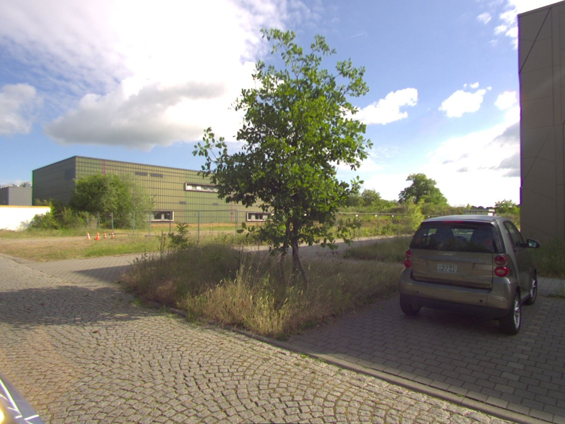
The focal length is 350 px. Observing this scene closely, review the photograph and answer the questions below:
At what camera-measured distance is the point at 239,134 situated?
25.3 ft

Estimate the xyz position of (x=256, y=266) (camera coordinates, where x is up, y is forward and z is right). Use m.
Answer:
(-1.45, 9.75, -0.72)

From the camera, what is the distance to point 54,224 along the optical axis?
34989 mm

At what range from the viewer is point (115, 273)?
10.1m

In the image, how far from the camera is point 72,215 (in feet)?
125

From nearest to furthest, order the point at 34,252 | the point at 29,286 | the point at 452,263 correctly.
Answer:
the point at 452,263
the point at 29,286
the point at 34,252

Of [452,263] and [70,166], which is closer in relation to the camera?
[452,263]

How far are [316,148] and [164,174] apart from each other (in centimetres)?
5818

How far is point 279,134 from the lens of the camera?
25.3 ft

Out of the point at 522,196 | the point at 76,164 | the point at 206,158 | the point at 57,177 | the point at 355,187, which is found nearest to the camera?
the point at 206,158

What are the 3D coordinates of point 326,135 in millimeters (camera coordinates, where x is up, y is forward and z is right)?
(1569, 7430, 936)

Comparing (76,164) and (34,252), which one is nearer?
(34,252)

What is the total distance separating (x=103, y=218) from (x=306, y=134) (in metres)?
38.8

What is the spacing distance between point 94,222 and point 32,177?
42.8 meters

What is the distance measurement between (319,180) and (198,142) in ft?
7.38

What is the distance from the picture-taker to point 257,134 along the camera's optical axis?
770 cm

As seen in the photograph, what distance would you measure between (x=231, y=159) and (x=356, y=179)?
2682 millimetres

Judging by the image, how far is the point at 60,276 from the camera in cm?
977

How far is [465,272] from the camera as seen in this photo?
483cm

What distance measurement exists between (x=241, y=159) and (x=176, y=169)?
59.6m

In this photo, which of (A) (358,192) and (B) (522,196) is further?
(B) (522,196)

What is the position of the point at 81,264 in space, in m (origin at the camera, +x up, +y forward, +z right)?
(-1.74, 11.98, -6.84)

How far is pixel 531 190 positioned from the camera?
1501 cm
